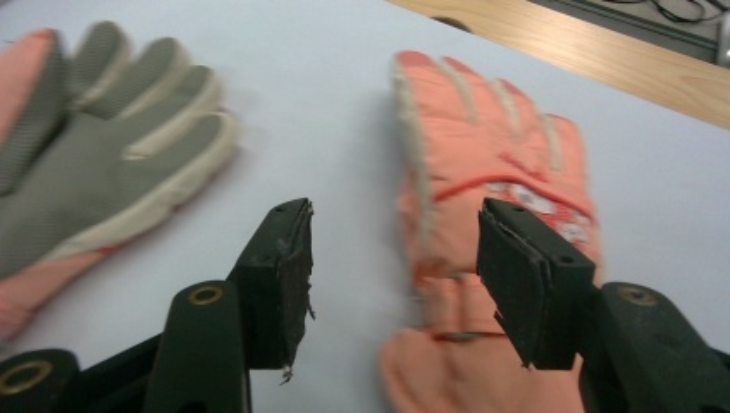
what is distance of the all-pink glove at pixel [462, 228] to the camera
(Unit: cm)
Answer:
16.5
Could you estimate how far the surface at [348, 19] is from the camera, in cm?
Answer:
27.9
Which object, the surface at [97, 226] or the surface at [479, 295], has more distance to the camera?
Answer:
surface at [97, 226]
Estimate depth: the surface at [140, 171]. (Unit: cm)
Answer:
18.7
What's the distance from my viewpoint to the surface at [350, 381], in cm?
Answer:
16.3
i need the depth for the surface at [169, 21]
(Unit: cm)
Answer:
27.0
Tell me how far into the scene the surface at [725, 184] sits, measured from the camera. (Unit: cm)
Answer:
22.2
